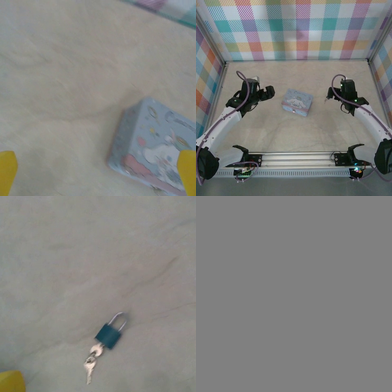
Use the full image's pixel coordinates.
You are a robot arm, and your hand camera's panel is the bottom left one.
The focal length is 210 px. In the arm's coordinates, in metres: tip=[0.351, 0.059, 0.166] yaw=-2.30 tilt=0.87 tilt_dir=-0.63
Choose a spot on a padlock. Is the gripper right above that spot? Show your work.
Padlock: at (109, 335)
Where the gripper would land: (143, 386)
Gap right in the image ≈ -0.038 m
Gap up in the image ≈ 0.059 m
Image right, in the arm's axes = (cos(yaw), sin(yaw)) = (cos(-2.30), sin(-2.30)) = (-0.666, -0.746)
Image up, in the arm's axes = (-sin(yaw), cos(yaw)) = (0.746, -0.666)
Move = gap right × image right + gap up × image up = -0.038 × (-0.666, -0.746) + 0.059 × (0.746, -0.666) = (0.069, -0.011) m
Target = tip + move = (0.351, 0.059) + (0.069, -0.011) = (0.420, 0.048) m
Length of the move = √(0.069² + (-0.011)²) = 0.070 m
Lined up (within 0.02 m)? 0.070 ≥ 0.02, so no
